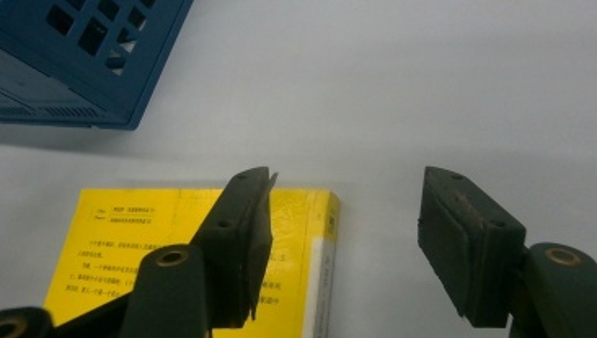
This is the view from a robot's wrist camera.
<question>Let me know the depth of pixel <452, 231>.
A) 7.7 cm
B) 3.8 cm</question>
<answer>A) 7.7 cm</answer>
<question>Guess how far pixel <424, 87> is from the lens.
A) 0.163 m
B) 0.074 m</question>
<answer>A) 0.163 m</answer>
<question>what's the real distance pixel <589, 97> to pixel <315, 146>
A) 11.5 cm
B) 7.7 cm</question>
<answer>A) 11.5 cm</answer>
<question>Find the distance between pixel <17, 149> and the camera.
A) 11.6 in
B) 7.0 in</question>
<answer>A) 11.6 in</answer>
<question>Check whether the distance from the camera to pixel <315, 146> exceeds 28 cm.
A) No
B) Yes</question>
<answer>A) No</answer>
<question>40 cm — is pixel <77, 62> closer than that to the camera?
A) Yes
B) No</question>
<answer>A) Yes</answer>
